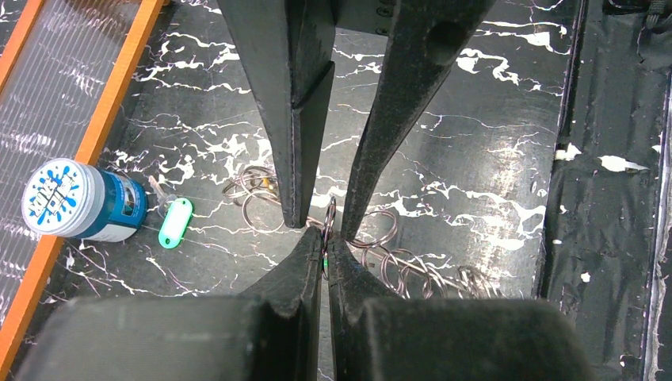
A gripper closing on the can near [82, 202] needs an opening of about 6.1cm.
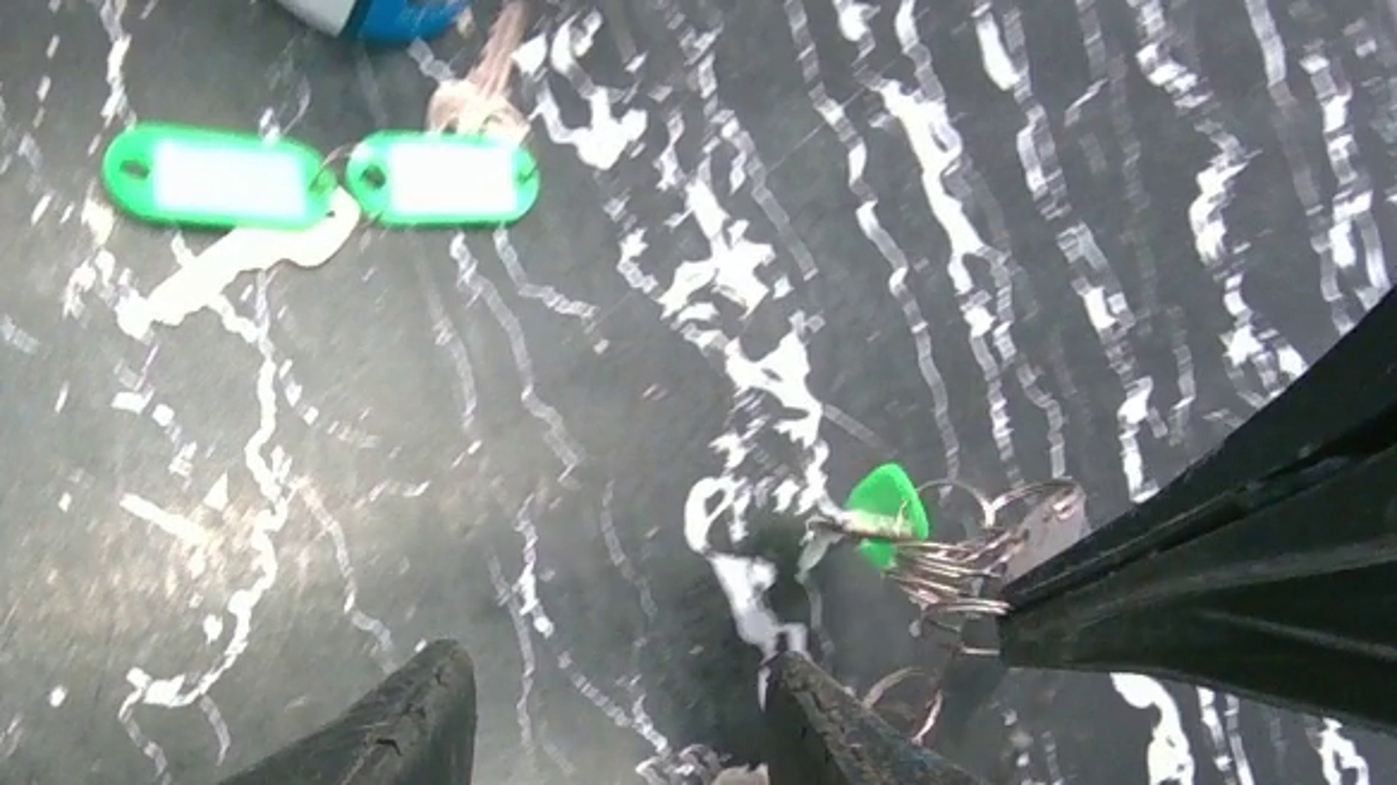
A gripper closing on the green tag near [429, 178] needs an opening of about 2.4cm.
